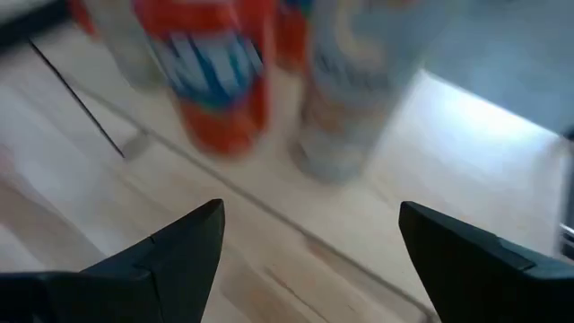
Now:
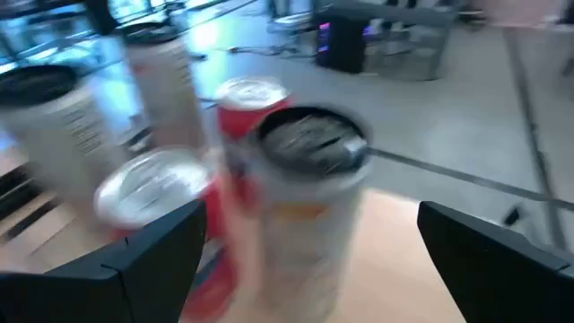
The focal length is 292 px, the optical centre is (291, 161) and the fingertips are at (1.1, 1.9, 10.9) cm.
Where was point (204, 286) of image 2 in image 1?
[227, 114]
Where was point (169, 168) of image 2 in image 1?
out of view
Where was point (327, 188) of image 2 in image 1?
out of view
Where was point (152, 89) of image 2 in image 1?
out of view
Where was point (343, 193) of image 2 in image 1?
out of view
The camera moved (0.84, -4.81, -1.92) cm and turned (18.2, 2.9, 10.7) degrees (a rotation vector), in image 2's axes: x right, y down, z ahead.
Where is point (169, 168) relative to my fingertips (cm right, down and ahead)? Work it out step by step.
Same point in image 1: out of view, so can't triangulate
Depth ≈ 16.3 cm
Right of the camera = (x - centre x) · depth / focal length = (169 - 291) · 16.3 / 292 = -6.8 cm
Down from the camera = (y - centre y) · depth / focal length = (168 - 161) · 16.3 / 292 = 0.4 cm
From the fingertips = (right, down, depth) - fingertips = (-6.8, 0.4, 16.3) - (1.1, 1.9, 10.9) = (-7.9, -1.5, 5.4) cm
Between the fingers? no
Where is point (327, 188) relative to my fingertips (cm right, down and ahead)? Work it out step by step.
Same point in image 1: out of view, so can't triangulate
Depth ≈ 11.2 cm
Right of the camera = (x - centre x) · depth / focal length = (327 - 291) · 11.2 / 292 = 1.4 cm
Down from the camera = (y - centre y) · depth / focal length = (188 - 161) · 11.2 / 292 = 1.0 cm
From the fingertips = (right, down, depth) - fingertips = (1.4, 1.0, 11.2) - (1.1, 1.9, 10.9) = (0.3, -0.9, 0.3) cm
Between the fingers? maybe
